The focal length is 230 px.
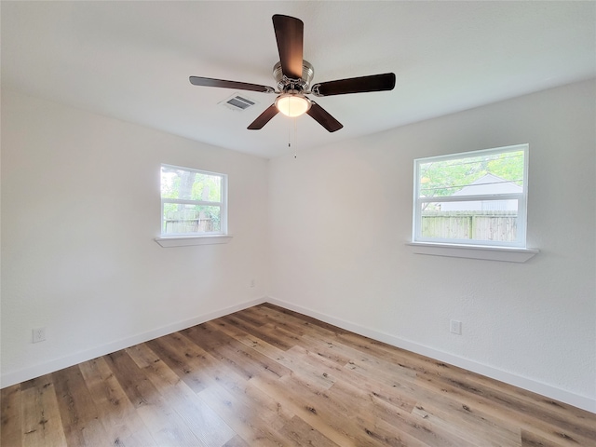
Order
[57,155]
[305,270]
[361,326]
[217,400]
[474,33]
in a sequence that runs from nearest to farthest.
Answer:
1. [474,33]
2. [217,400]
3. [57,155]
4. [361,326]
5. [305,270]

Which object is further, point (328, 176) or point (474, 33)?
point (328, 176)

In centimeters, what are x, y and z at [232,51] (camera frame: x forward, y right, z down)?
(144, -40, -106)

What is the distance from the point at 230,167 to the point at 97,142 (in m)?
1.48

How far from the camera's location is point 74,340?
7.14 ft

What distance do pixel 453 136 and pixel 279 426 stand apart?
2.78m

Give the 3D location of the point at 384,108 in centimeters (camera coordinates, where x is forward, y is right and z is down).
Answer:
(212, 78, -104)

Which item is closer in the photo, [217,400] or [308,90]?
[308,90]

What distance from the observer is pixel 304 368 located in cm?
216

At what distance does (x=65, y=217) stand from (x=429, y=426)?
337cm

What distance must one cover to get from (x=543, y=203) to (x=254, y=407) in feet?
8.85

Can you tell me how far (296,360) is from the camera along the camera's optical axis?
7.45 ft

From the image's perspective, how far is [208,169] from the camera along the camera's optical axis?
3.14m

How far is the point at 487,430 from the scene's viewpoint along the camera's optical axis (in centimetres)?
153

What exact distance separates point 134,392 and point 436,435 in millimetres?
2192

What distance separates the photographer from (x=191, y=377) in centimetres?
202

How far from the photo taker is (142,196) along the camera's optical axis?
2.58 meters

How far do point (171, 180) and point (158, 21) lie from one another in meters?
1.91

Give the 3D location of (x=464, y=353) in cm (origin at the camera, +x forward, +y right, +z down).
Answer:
(217, 154, 121)

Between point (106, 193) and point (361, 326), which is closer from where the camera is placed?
point (106, 193)

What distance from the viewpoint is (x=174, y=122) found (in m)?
2.46

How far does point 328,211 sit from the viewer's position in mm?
3123

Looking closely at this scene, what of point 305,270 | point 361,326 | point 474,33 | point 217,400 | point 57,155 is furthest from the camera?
point 305,270
